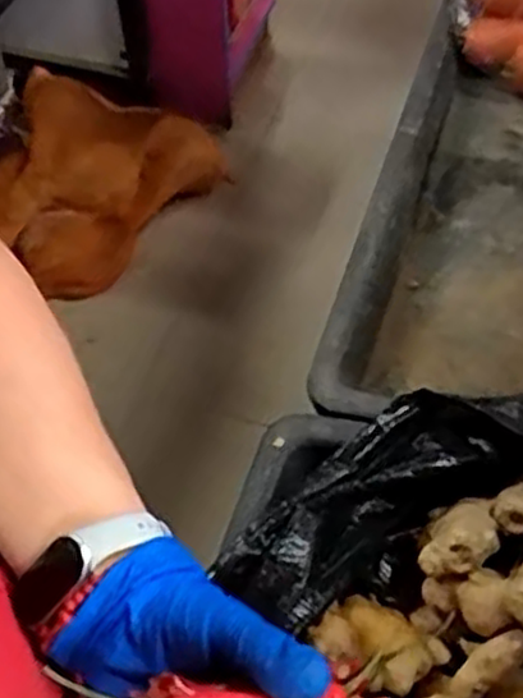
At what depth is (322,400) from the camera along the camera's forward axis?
0.666 meters

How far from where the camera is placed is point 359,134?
1770 mm

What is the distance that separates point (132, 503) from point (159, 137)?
4.518 feet

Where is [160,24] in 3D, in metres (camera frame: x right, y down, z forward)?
(-0.204, -0.662, 1.790)

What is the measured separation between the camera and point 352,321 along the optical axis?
0.718 m

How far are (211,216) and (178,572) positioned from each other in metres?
1.494

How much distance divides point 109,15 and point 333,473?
1.335 metres

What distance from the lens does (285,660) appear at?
0.277 m

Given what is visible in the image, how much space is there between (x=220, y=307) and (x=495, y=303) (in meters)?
0.942

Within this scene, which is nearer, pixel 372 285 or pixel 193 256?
pixel 372 285

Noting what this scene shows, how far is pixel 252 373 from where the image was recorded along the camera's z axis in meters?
1.602

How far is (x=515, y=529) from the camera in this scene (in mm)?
568

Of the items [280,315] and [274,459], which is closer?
[274,459]

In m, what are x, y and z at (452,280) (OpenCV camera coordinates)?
(0.184, -0.066, 0.823)

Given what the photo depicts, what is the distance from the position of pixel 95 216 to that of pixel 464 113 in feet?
3.090

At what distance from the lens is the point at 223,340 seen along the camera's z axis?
5.422 ft

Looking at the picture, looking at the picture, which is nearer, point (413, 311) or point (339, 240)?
point (413, 311)

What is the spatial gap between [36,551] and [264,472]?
0.966 feet

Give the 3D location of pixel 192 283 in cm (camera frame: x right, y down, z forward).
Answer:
(-13.4, -13.0, 172.2)

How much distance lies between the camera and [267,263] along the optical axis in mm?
1719

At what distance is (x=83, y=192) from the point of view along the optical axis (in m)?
1.722

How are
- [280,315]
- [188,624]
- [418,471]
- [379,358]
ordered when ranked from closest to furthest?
[188,624] < [418,471] < [379,358] < [280,315]

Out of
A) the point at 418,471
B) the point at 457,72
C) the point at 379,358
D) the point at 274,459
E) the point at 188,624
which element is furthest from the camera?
the point at 457,72
